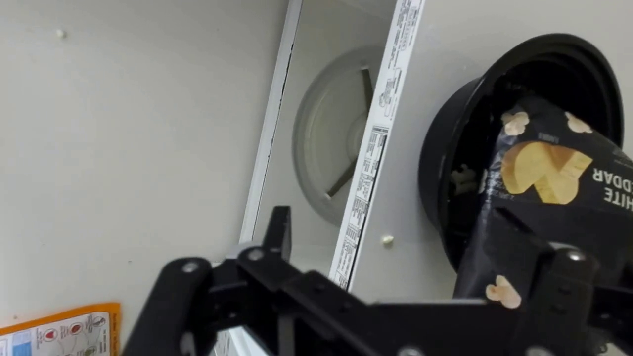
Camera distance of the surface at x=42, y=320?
That's 45.8cm.
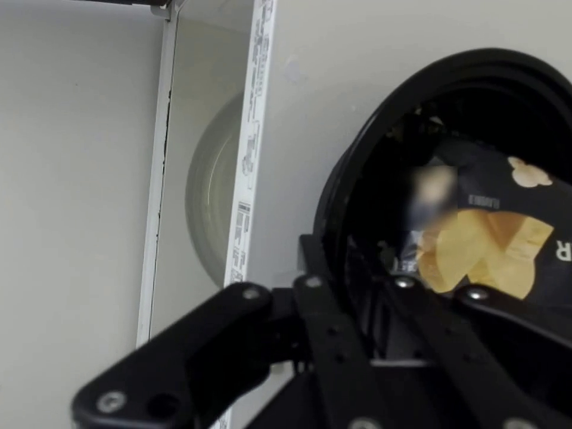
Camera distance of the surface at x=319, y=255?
That's 14.9cm.
